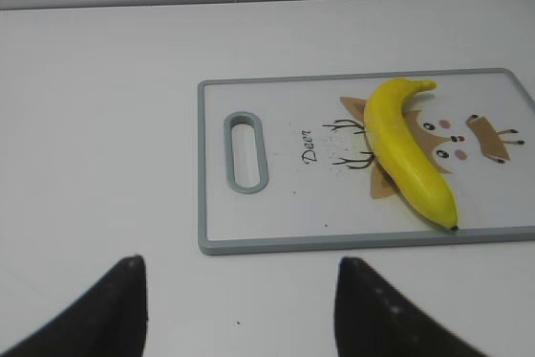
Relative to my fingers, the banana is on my right.
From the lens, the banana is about 42.7 cm away.
